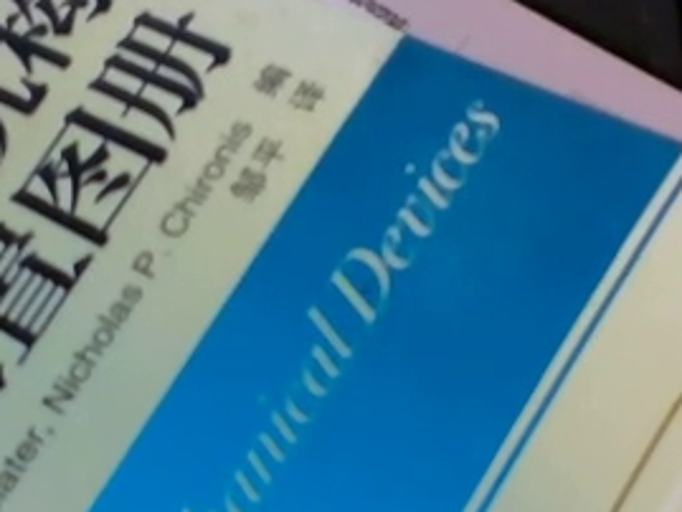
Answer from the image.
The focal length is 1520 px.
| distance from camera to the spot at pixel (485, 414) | 18.6 cm |
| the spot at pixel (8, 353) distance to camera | 20.7 cm |
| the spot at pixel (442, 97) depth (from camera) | 20.8 cm |
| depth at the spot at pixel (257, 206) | 20.8 cm |
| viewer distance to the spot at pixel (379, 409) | 19.0 cm |
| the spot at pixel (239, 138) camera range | 21.3 cm |
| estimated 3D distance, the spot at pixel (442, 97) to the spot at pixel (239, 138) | 2.9 cm |
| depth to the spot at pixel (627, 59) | 28.9 cm |
